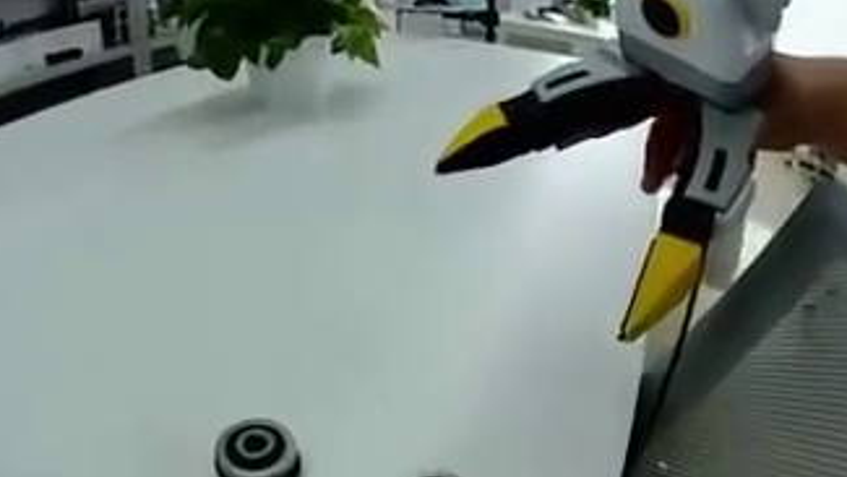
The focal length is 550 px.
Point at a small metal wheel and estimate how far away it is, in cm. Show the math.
Location: (259, 460)
Edges: (215, 460), (301, 460)
Apparent size = 301 − 215 = 86 px
Real size ≈ 4.3 cm
Depth = focal length × real size ÷ apparent size = 550 × 4.3 ÷ 86 = 27.5 cm
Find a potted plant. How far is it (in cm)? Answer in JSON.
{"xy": [277, 9], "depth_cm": 74.8}
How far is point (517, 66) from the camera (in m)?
1.330
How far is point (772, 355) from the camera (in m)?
0.239
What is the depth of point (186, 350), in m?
0.366
